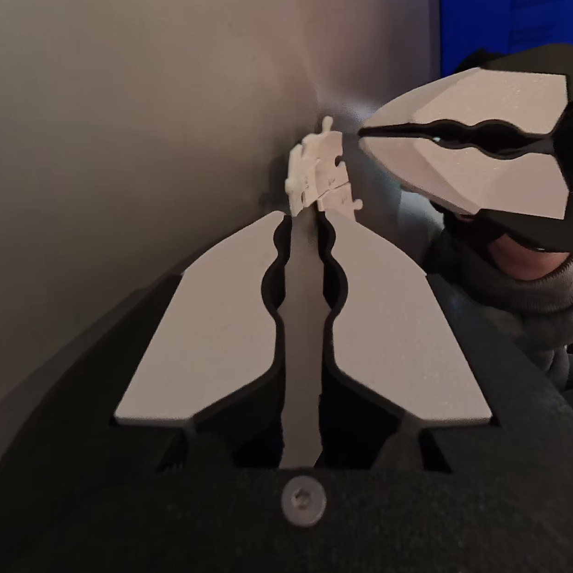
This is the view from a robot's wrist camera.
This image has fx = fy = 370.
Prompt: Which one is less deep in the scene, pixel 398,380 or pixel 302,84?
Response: pixel 398,380

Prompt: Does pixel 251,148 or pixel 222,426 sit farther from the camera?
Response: pixel 251,148

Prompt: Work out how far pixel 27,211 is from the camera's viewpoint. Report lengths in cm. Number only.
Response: 8.0

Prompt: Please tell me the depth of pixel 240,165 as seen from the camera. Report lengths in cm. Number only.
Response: 12.6

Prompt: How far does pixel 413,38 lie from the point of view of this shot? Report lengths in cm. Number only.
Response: 22.9

